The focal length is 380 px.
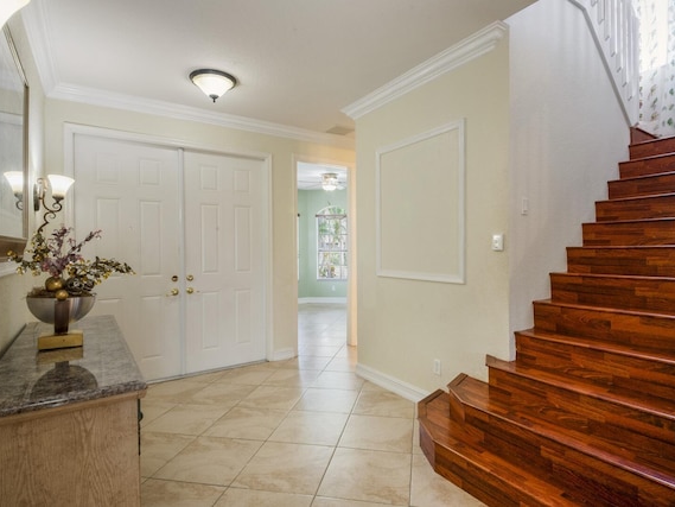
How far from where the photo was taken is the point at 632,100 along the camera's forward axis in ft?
11.3

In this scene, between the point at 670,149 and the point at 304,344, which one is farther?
the point at 304,344

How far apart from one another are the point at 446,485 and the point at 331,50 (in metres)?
2.76

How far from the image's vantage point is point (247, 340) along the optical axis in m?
4.13

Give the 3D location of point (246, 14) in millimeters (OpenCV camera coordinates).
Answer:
(-530, -1392, 2252)

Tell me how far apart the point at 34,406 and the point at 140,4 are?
211cm

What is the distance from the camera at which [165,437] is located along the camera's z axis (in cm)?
259

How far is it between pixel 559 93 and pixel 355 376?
9.59 ft

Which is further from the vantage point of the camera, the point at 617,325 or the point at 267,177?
the point at 267,177

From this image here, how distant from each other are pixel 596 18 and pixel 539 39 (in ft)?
3.43

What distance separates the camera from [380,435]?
2538 mm

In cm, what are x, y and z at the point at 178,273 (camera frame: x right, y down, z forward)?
(-153, 20, 375)

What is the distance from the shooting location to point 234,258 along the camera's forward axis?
4.02m

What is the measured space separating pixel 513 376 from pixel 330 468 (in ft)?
3.87

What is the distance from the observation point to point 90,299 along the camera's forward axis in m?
1.87

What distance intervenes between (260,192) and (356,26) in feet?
7.14

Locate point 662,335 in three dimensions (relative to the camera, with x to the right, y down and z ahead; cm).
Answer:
(170, 43, 192)

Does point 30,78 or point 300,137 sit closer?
point 30,78

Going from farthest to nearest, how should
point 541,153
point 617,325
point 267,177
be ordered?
point 267,177 → point 541,153 → point 617,325

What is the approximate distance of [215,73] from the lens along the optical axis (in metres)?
2.92

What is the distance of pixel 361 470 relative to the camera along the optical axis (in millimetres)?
2148

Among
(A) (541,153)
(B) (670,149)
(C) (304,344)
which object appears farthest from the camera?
(C) (304,344)

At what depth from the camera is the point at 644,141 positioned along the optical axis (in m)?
3.45
